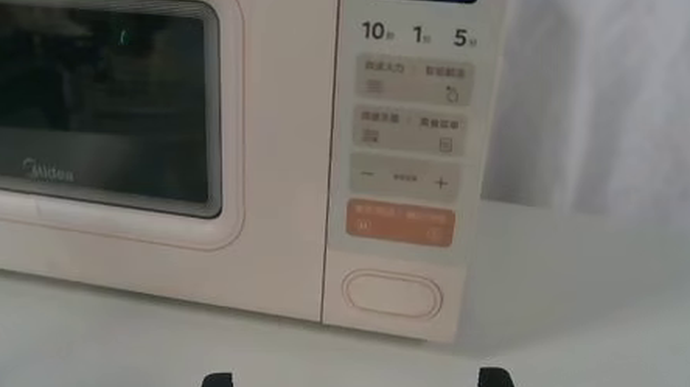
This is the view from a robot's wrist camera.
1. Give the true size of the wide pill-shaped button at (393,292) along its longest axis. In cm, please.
5.8
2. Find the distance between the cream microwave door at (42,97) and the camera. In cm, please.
35.8
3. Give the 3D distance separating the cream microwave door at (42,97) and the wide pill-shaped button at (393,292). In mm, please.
235
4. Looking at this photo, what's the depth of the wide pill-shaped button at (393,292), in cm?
35.4
